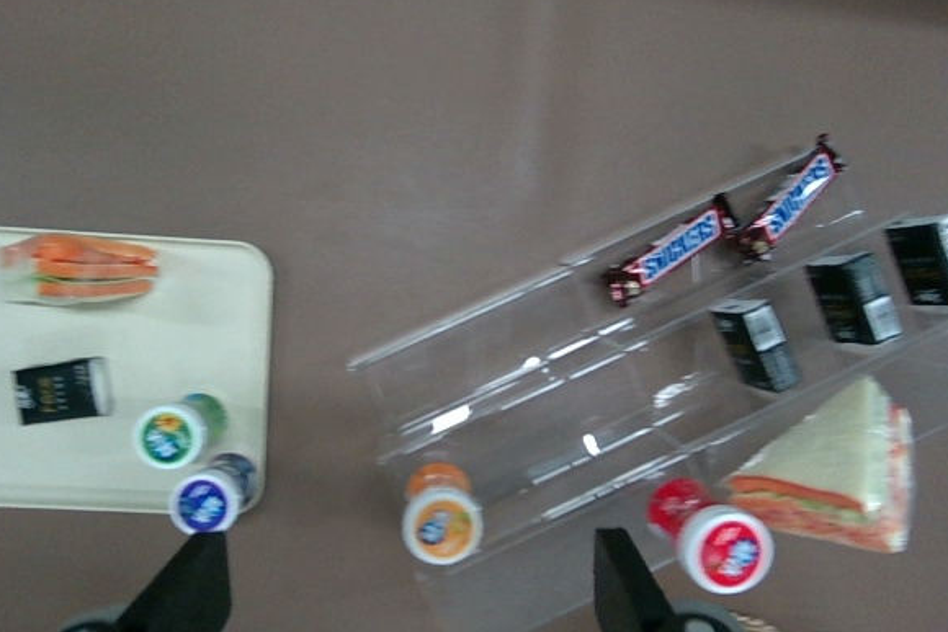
What's the range from the camera to the orange-lidded bottle at x=443, y=526 (inches)? Digits only.
17.9
